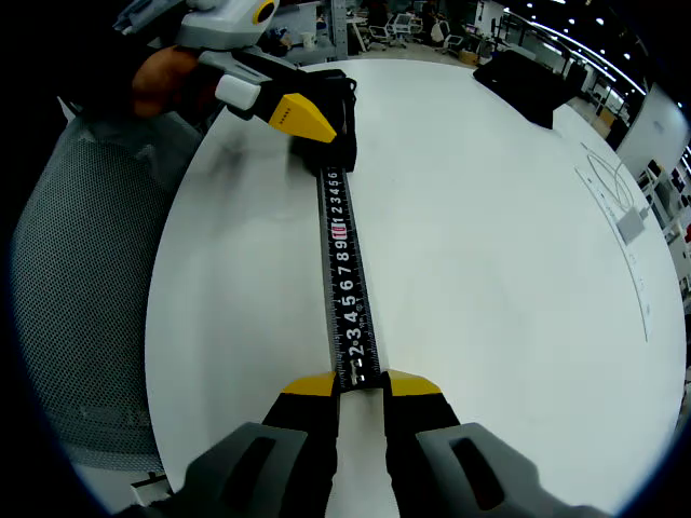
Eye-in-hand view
Camera distance of the case seen at 333,120? Measure in millimetres. Answer in JSON.
Answer:
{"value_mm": 150}
At what distance from the camera does the blade seen at 342,260 appear? Measure in millimetres. Answer in JSON.
Answer:
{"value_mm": 141}
Estimate how far from the lens the surface at 379,393 is. Measure in millimetres. Answer in JSON.
Answer:
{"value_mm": 117}
Identify whichever of the surface at 376,148 and the surface at 195,287 lies farther from the camera. Answer in JSON.
Answer:
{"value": "surface at 376,148"}
